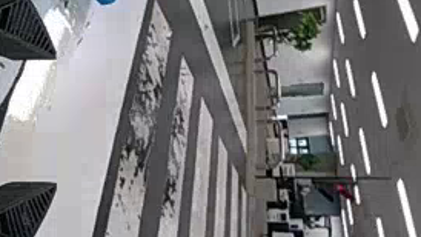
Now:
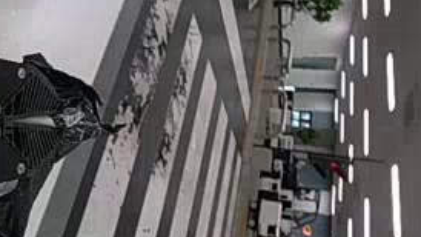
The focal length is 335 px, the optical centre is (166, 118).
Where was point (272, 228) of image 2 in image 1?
out of view
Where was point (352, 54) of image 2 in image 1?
[337, 77]
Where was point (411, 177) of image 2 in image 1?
[416, 190]
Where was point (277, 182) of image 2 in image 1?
[285, 212]
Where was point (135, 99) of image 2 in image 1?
[138, 142]
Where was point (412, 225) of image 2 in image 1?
out of view
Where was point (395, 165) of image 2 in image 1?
[400, 180]
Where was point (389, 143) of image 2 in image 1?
[389, 159]
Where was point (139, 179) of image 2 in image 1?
[149, 222]
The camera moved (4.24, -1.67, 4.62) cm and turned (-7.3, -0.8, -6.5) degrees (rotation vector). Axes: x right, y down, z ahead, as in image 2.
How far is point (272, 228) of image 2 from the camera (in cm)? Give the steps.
Same point in image 1: out of view, so can't triangulate
Depth ≈ 699.7 cm
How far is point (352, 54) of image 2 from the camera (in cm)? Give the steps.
Same point in image 1: (337, 77)
Lens distortion: small
Without the rotation = (337, 77) rotated by (7.3, 0.8, 6.5) degrees = (353, 53)
Disparity in x = 353 - 352 = 1 px, too small to triangulate
Depth ≈ 909.7 cm
